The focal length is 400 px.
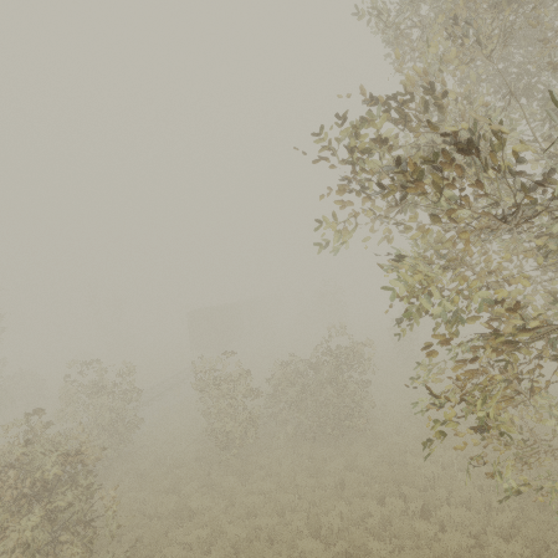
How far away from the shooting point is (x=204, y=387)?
16110 millimetres

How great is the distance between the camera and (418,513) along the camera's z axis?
10546mm

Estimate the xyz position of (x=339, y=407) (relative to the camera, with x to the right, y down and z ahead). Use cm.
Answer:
(257, 527, 1618)

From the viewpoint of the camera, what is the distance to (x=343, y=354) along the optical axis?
1596cm

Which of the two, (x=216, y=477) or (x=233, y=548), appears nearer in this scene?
(x=233, y=548)

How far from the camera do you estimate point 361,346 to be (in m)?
15.9

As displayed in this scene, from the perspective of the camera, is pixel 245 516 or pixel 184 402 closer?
pixel 245 516

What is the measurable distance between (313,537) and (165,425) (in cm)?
1240

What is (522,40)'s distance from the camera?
667 cm

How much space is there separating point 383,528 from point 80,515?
766 centimetres

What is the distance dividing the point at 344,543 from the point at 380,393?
39.6 feet

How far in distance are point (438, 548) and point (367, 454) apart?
17.9ft

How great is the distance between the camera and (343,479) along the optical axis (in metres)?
13.1

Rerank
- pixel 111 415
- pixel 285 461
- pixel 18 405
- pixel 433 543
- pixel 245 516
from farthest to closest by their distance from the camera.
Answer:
pixel 18 405 → pixel 111 415 → pixel 285 461 → pixel 245 516 → pixel 433 543

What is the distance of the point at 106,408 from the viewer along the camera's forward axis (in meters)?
15.8

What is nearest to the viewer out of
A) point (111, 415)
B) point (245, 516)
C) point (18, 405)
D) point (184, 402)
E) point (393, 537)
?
point (393, 537)

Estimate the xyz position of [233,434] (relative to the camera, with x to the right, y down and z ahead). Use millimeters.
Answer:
(-1650, 5863, 15165)

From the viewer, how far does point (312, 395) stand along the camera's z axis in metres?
16.4

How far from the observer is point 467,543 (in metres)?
9.37

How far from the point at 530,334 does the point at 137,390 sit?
14.9 meters

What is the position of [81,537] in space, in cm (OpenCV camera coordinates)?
(-443, 588, 943)

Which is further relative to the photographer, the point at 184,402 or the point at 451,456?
the point at 184,402
